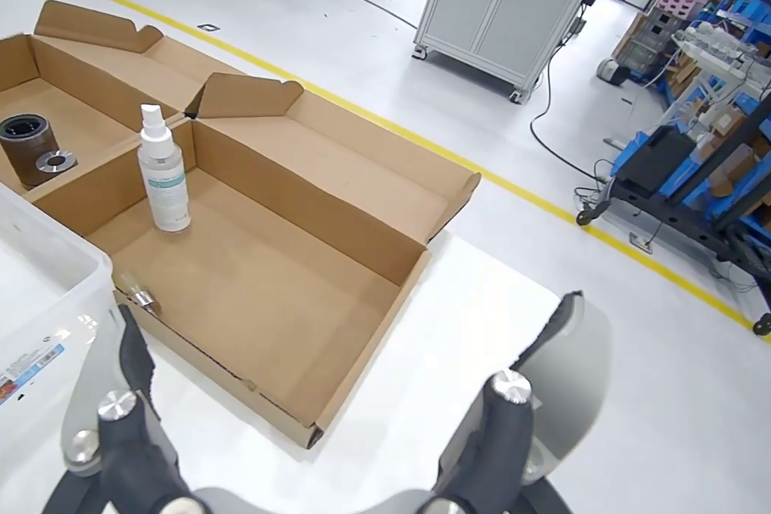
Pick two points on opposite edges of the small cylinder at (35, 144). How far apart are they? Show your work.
Real size ≈ 5.1 cm
Edge pixels: (8, 158), (53, 136)
Apparent size = sqrt((53 - 8)^2 + (158 - 136)^2) = 50 px
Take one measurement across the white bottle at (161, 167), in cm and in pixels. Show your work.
Real size ≈ 3.8 cm
Edge pixels: (142, 171), (182, 164)
Apparent size = sqrt((182 - 142)^2 + (171 - 164)^2) = 41 px
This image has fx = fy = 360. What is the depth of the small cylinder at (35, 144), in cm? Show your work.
Depth = focal length * real size / apparent size = 360 * 5.1 / 50 = 36.7 cm
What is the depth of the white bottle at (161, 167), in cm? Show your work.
Depth = focal length * real size / apparent size = 360 * 3.8 / 41 = 33.4 cm
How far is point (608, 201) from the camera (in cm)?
151.7
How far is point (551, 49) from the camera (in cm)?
206.1
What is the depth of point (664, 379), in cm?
114.1
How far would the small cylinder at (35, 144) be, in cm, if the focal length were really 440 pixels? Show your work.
Depth = focal length * real size / apparent size = 440 * 5.1 / 50 = 44.9 cm
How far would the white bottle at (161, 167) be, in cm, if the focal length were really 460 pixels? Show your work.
Depth = focal length * real size / apparent size = 460 * 3.8 / 41 = 42.6 cm
